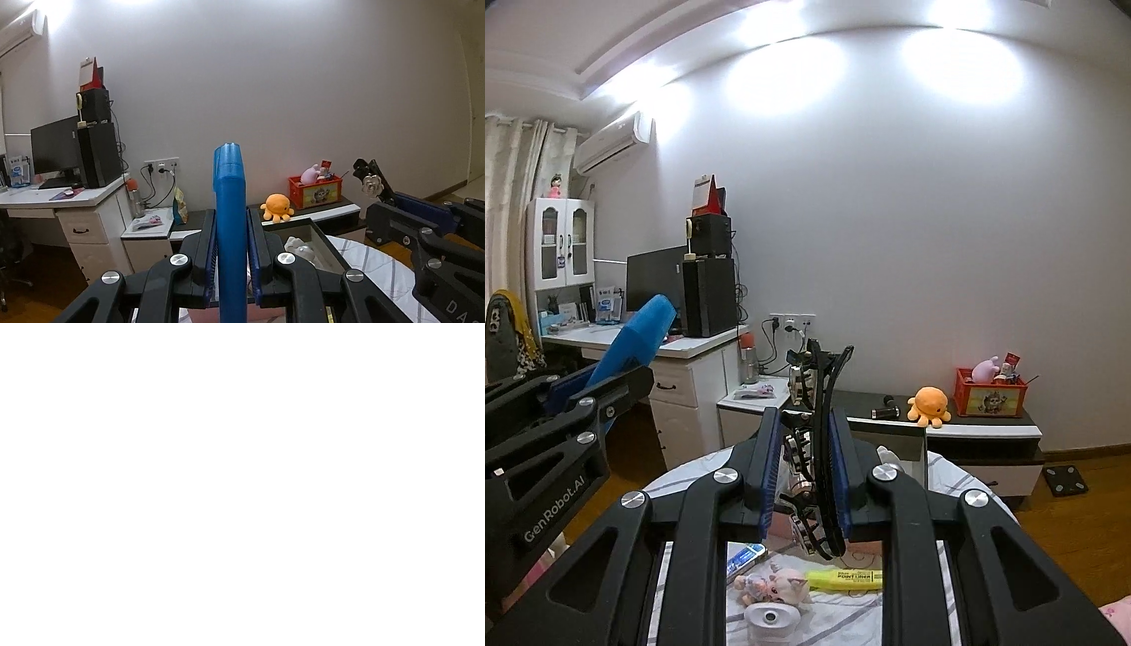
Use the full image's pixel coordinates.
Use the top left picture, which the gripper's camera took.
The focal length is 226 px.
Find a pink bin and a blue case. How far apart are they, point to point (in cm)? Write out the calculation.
Pink bin: pixel (202, 316), depth ≈ 28.6 cm
Blue case: pixel (231, 231), depth ≈ 10.1 cm
Difference across the image ≈ 21.7 cm
Depth difference = 28.6 − 10.1 = 18.5 cm
Total distance = √(difference across the image² + depth difference²) = √(21.7² + 18.5²) = 28.5 cm
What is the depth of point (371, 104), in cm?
146.4
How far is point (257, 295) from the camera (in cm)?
6.8
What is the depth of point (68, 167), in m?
1.249
